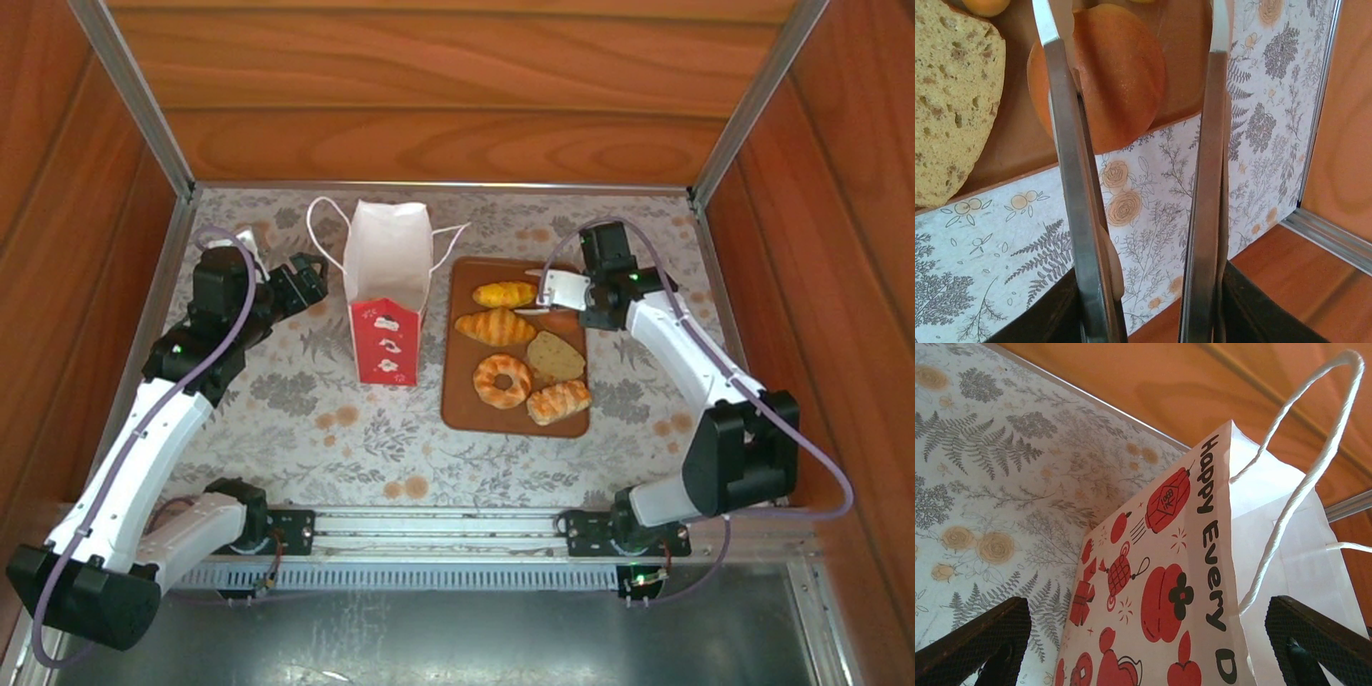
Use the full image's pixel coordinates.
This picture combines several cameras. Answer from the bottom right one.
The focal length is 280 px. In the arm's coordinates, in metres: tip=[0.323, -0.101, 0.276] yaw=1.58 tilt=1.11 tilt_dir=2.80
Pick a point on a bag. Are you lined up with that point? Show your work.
Bag: at (1165, 578)
Where the gripper would land if lowered straight down: (1003, 655)
Error right in the image ~ 0.062 m
Error up in the image ~ 0.040 m
Image right, in the arm's axes = (cos(yaw), sin(yaw)) = (cos(1.58), sin(1.58)) = (-0.009, 1.000)
Image up, in the arm's axes = (-sin(yaw), cos(yaw)) = (-1.000, -0.009)
Move = error right * image right + error up * image up = 0.062 * (-0.009, 1.000) + 0.040 * (-1.000, -0.009) = (-0.041, 0.062) m
Goal = tip + move = (0.323, -0.101) + (-0.041, 0.062) = (0.282, -0.039) m
Distance to move = sqrt((-0.041)**2 + 0.062**2) = 0.074 m
Lined up (within 0.02 m)? 0.074 >= 0.02, so no
